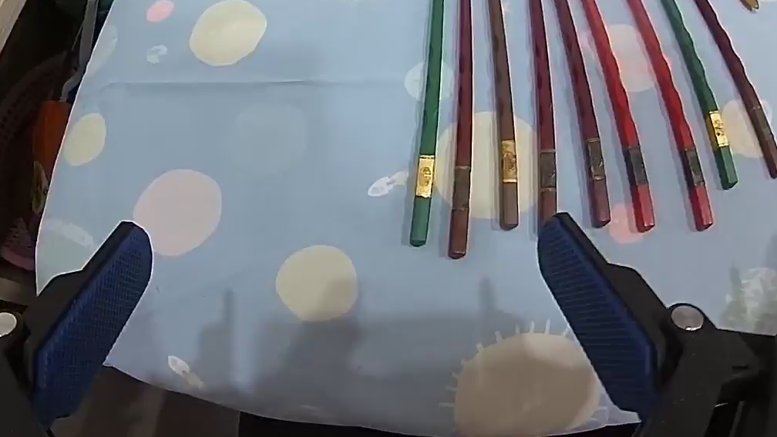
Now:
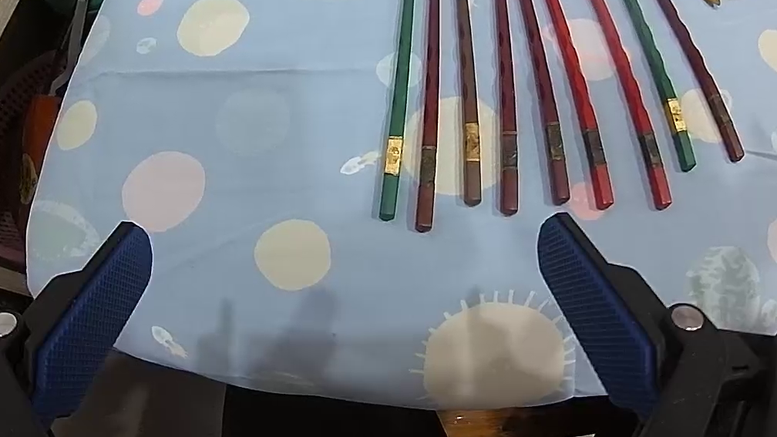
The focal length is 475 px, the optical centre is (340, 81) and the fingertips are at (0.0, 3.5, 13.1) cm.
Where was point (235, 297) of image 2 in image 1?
[254, 326]
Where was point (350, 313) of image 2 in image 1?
[376, 343]
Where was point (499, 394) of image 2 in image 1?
[534, 427]
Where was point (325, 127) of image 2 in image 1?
[349, 144]
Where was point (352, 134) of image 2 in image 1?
[378, 152]
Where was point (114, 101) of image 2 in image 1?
[123, 115]
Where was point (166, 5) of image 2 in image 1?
[177, 10]
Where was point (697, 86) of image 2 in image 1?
[738, 97]
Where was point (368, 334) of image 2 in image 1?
[395, 365]
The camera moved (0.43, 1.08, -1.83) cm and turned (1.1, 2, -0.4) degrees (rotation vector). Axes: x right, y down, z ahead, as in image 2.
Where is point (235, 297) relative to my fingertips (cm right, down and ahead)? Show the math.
In image 1: (254, 326)
Lens distortion: too large to triangulate
Depth ≈ 19.9 cm
Right of the camera ≈ -4.9 cm
Down from the camera ≈ 10.0 cm
Offset = (right, down, depth) − fingertips = (-4.9, 10.0, 19.9) − (0.0, 3.5, 13.1) = (-4.9, 6.5, 6.8) cm
Between the fingers? no
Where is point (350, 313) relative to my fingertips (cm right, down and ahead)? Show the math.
In image 1: (376, 343)
Lens distortion: too large to triangulate
Depth ≈ 18.9 cm
Right of the camera ≈ 0.4 cm
Down from the camera ≈ 10.1 cm
Offset = (right, down, depth) − fingertips = (0.4, 10.1, 18.9) − (0.0, 3.5, 13.1) = (0.4, 6.6, 5.8) cm
Between the fingers? no
